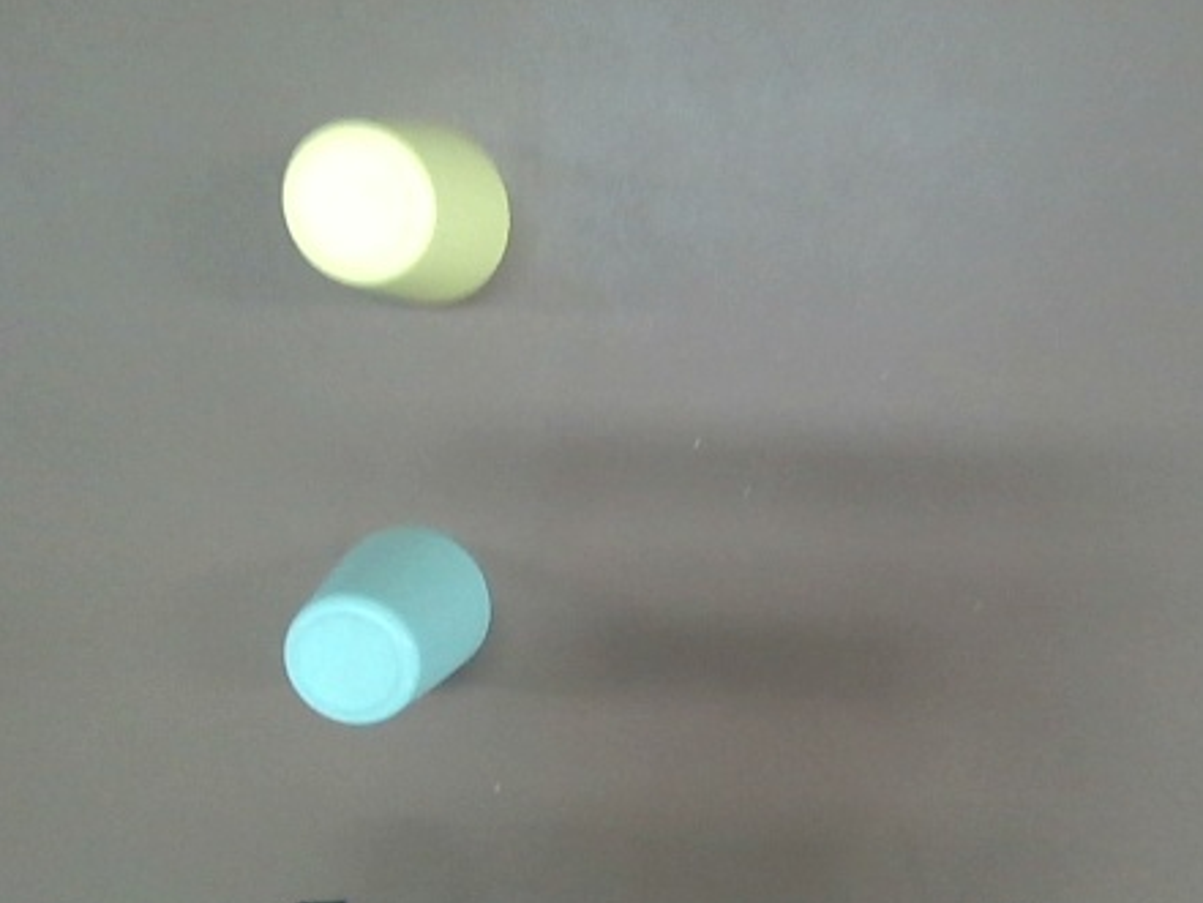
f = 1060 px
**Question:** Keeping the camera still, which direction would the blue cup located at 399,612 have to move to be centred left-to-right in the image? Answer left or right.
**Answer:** right

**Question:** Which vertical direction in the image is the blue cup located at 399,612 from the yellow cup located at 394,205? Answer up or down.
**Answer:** down

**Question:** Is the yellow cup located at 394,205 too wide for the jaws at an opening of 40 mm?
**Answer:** Yes

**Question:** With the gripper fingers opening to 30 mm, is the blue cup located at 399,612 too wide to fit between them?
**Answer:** Yes

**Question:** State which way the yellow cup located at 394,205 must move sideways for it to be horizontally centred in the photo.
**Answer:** right

